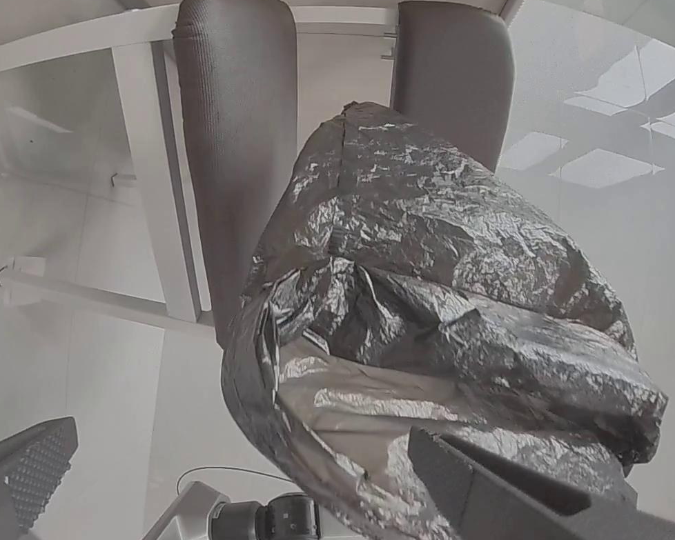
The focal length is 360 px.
Operator: For my depth test, please say which of point (407,3) and point (369,91) is the farther object.
(a) point (369,91)
(b) point (407,3)
Robot: (a) point (369,91)
Operator: How far away does point (23,195) sit from the point where this was shot?
(a) 0.645 m
(b) 0.450 m
Robot: (b) 0.450 m
Operator: For the log: distance between point (92,250) and point (369,91)?
(a) 0.797 m
(b) 1.567 m
Robot: (a) 0.797 m
Operator: Depth of point (95,477) from the viewer?
(a) 0.771 m
(b) 1.168 m
(c) 0.509 m
(d) 1.770 m
Robot: (a) 0.771 m
Operator: Estimate depth: point (92,250).
(a) 0.673 m
(b) 0.971 m
Robot: (a) 0.673 m
